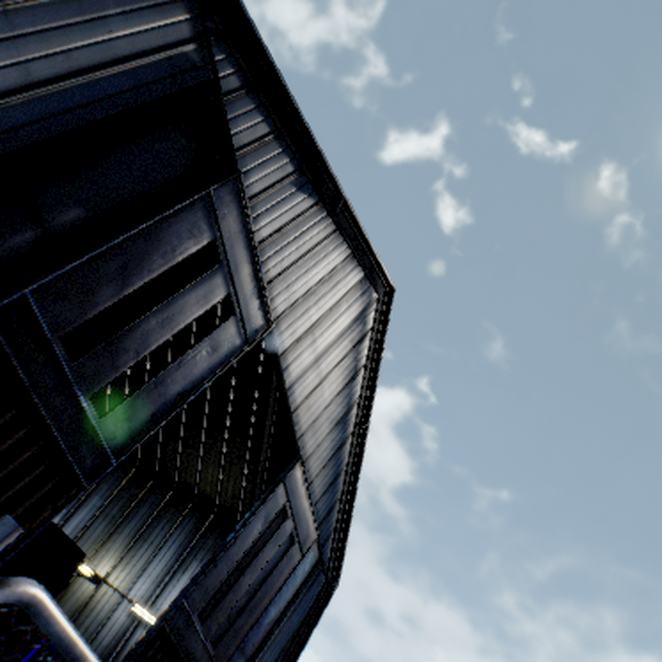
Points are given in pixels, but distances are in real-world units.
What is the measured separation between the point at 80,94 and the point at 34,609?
10222 mm

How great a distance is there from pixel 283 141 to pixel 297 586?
16712 mm

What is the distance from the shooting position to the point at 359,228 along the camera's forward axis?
60.1 ft

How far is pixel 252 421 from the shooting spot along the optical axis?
26.5 meters

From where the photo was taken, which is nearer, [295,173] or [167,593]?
[295,173]

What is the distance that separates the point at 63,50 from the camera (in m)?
9.52

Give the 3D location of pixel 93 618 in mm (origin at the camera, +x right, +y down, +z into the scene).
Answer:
(-10592, 12726, 26764)

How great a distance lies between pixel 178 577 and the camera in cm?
2695

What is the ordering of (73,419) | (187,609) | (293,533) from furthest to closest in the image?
(293,533), (187,609), (73,419)

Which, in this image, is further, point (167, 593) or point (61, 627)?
point (167, 593)

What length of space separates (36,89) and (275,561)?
1664 centimetres

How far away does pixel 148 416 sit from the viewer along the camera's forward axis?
13.3m

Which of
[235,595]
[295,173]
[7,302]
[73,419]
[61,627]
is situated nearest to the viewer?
[61,627]

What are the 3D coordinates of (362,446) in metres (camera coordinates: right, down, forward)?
(1.27, 4.64, 23.34)

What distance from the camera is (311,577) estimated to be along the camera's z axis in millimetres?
22983

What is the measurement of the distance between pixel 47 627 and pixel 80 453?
442 inches

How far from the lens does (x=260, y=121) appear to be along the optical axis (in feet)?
44.9

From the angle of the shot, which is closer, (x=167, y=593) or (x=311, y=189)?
(x=311, y=189)

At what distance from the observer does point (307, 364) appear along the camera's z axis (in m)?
18.7

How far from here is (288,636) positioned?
2314 cm

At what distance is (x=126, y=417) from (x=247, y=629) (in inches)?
429

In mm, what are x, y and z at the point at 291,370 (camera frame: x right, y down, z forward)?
(-1246, 1188, 17973)

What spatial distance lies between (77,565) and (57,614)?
17.9 meters
